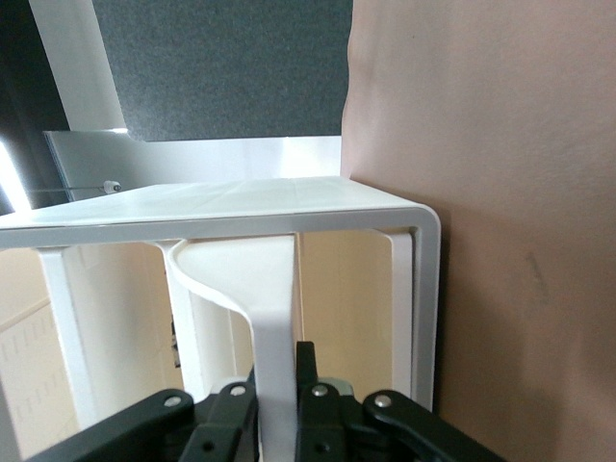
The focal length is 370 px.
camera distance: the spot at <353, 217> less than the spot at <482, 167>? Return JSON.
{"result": false}
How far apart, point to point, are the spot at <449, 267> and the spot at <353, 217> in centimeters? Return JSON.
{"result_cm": 6.5}
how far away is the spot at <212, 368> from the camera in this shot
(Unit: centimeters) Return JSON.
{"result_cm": 23.0}
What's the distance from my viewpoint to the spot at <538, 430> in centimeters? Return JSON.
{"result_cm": 13.9}
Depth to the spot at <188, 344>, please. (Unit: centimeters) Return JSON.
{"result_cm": 22.6}
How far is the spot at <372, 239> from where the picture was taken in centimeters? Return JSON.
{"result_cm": 24.3}
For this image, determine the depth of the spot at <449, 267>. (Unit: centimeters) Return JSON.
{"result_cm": 21.6}
